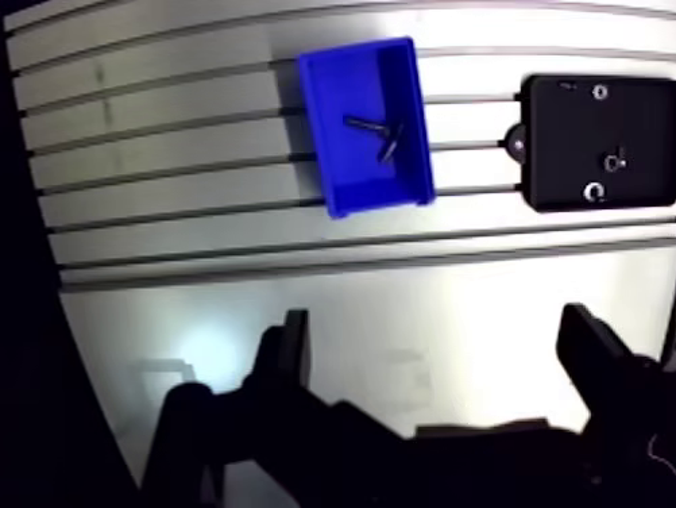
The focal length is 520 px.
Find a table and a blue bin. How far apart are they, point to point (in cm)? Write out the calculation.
Table: at (154, 162), depth ~ 53.8 cm
Blue bin: at (350, 176), depth ~ 53.8 cm
Difference across the image ~ 21.6 cm
Depth difference = 53.8 - 53.8 = 0.0 cm
Distance = sqrt(difference across the image**2 + depth difference**2) = sqrt(21.6**2 + 0.0**2) = 21.6 cm
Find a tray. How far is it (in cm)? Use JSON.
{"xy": [560, 134], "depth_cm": 51.2}
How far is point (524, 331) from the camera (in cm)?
60.3
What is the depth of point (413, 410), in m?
0.652
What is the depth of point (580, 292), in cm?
59.2
